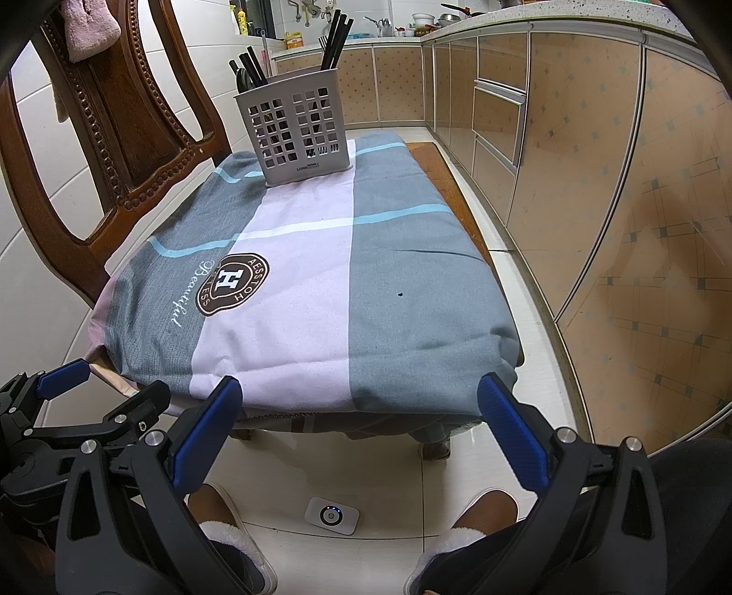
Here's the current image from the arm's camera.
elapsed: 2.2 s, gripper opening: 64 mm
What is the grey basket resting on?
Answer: The cloth-covered seat
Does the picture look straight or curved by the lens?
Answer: Curved, like a wide-angle lens
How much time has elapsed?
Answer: The elapsed time is 2.2 s.
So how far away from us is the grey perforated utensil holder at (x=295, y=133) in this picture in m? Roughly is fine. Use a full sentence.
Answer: In this image, the depth of the grey perforated utensil holder at (x=295, y=133) is roughly 0.33 metres.
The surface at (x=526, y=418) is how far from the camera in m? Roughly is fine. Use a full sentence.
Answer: Along the camera's viewing axis, the surface at (x=526, y=418) is 0.07 metres out.
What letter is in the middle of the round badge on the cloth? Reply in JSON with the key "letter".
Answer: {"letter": "H"}
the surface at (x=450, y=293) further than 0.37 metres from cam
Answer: No
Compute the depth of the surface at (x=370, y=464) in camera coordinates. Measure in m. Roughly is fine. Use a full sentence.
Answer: The surface at (x=370, y=464) sits 0.48 metres from the camera.
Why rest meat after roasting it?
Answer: So it keeps its juices
